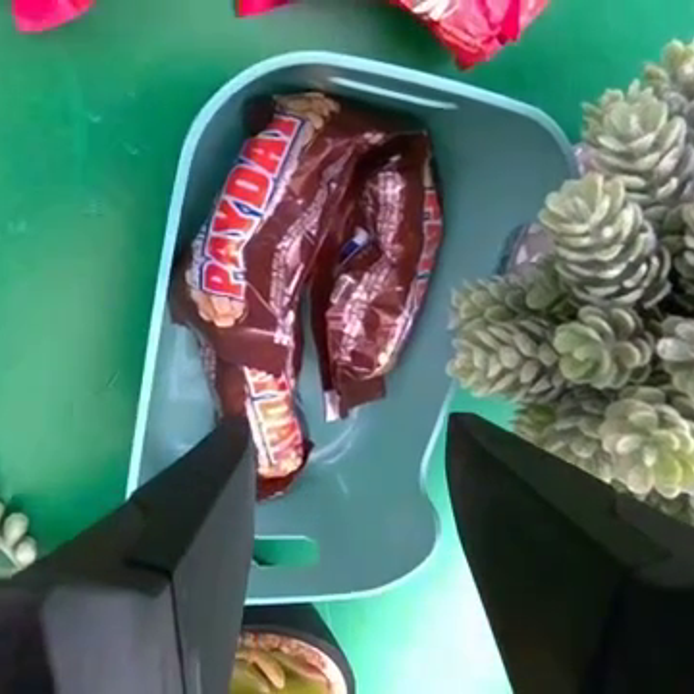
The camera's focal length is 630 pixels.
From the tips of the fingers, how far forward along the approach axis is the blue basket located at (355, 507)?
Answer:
around 9.9 centimeters
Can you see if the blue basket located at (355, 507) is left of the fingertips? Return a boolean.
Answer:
false
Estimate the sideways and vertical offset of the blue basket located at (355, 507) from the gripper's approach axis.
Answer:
1.4 centimeters right; 8.2 centimeters down
